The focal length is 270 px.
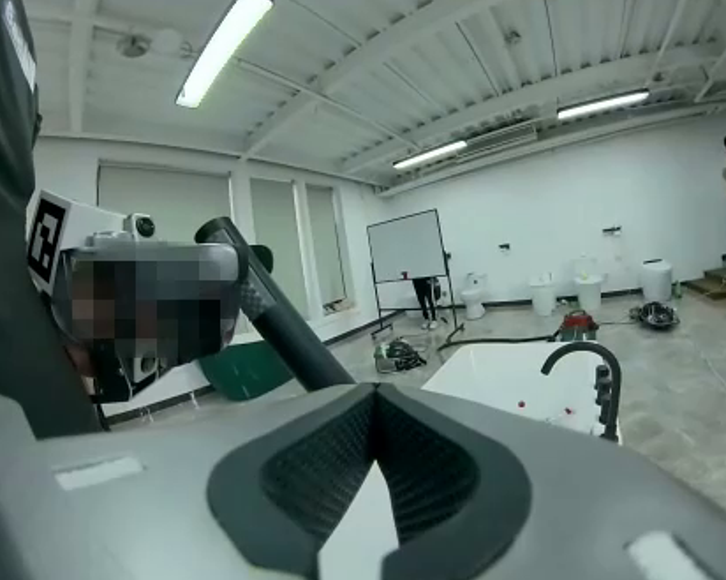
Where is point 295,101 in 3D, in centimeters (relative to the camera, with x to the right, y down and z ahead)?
(-72.6, -189.2, 227.2)

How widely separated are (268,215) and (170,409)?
8.971 ft

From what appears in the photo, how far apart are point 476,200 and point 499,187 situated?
47.6 cm

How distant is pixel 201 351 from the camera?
0.194 metres

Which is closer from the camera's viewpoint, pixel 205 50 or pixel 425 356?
pixel 205 50

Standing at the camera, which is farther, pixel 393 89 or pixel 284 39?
pixel 393 89

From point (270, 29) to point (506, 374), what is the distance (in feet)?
9.177

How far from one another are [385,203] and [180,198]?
154.89 inches

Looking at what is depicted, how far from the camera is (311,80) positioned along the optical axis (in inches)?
81.26

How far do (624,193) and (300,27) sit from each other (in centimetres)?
482.4

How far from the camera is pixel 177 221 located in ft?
9.281

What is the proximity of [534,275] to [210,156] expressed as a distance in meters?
5.255

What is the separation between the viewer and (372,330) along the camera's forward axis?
465.9 cm

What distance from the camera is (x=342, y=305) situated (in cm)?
460.4

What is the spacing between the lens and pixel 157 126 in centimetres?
219.2

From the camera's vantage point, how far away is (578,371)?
1.058 m

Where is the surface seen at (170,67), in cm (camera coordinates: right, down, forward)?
(-163.7, -173.5, 146.4)

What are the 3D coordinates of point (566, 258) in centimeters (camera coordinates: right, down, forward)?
(333.2, -43.7, 364.4)

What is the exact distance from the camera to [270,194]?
366.9 centimetres

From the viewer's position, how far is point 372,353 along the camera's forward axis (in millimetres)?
3586

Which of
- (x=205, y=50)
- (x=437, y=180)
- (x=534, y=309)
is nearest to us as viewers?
(x=205, y=50)

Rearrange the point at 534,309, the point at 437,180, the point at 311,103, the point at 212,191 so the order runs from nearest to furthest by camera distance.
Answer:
the point at 311,103
the point at 212,191
the point at 534,309
the point at 437,180

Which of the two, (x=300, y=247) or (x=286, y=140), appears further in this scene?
(x=300, y=247)
